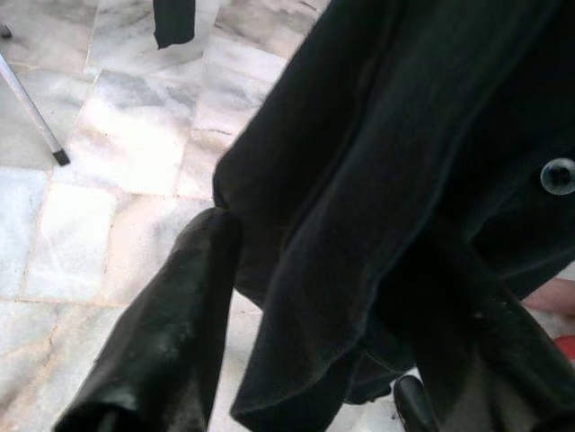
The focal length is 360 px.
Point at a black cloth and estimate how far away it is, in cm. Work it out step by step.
Position in the image: (174, 15)
Edge pixels: (155, 24), (194, 24)
Apparent size = 194 − 155 = 39 px
Real size ≈ 8.7 cm
Distance from the camera = focal length × real size ÷ apparent size = 360 × 8.7 ÷ 39 = 80.3 cm
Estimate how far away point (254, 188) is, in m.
0.103
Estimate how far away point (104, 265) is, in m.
0.715
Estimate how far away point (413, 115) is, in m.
0.060
